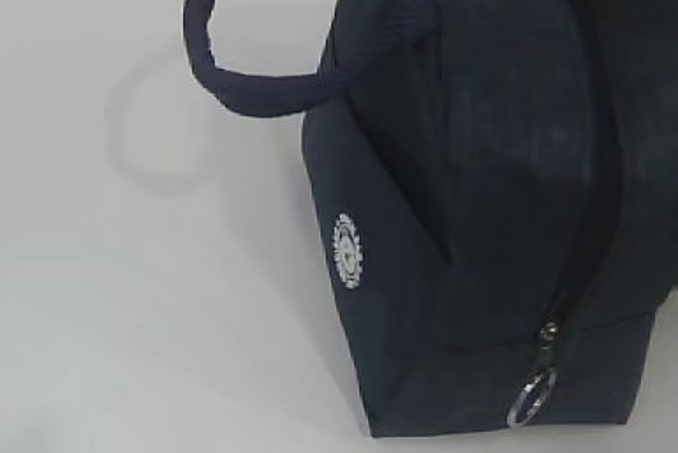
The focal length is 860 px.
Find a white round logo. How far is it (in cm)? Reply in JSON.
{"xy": [347, 244], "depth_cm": 38.8}
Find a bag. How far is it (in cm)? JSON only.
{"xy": [530, 126], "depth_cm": 27.8}
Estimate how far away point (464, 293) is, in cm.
31.3
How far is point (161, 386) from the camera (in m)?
0.437
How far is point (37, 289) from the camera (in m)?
0.478
